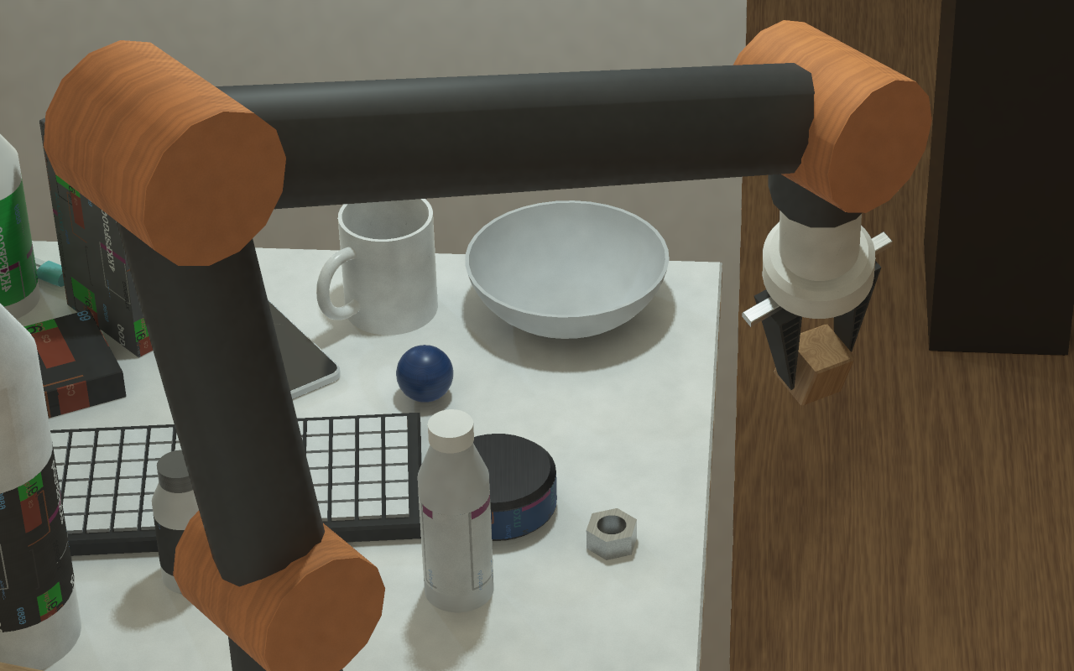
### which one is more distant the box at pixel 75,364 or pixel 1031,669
Pixel 1031,669

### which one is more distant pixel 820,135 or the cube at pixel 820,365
The cube at pixel 820,365

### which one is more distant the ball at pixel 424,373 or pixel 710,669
Pixel 710,669

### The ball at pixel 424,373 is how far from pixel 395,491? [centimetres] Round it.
12 centimetres

